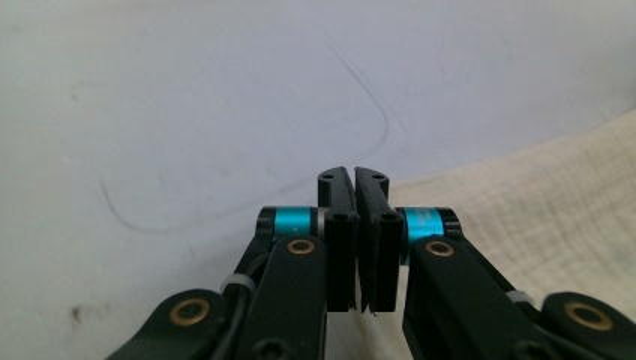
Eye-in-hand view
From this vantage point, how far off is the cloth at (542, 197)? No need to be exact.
166 millimeters

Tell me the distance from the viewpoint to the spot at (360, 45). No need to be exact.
221 millimeters

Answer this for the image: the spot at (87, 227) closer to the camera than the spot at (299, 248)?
No

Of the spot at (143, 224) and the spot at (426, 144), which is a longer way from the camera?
The spot at (426, 144)

